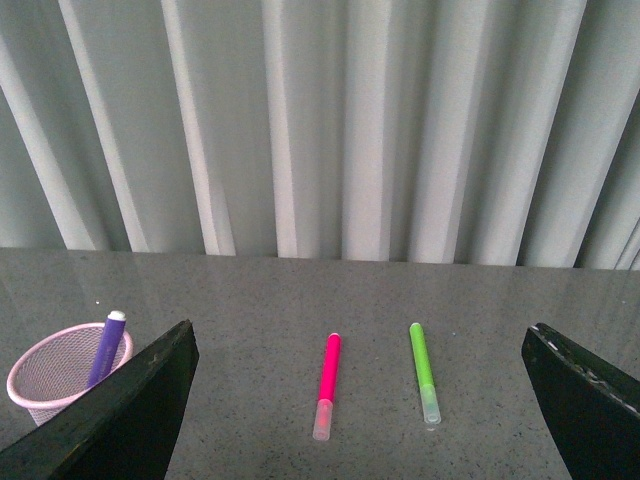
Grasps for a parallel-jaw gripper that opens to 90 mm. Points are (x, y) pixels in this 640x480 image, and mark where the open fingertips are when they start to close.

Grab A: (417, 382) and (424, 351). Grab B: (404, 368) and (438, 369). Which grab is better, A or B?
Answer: B

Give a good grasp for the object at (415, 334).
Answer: [[405, 369], [438, 370]]

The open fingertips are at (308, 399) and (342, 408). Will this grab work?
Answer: Yes

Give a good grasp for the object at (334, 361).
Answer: [[312, 379], [346, 382]]

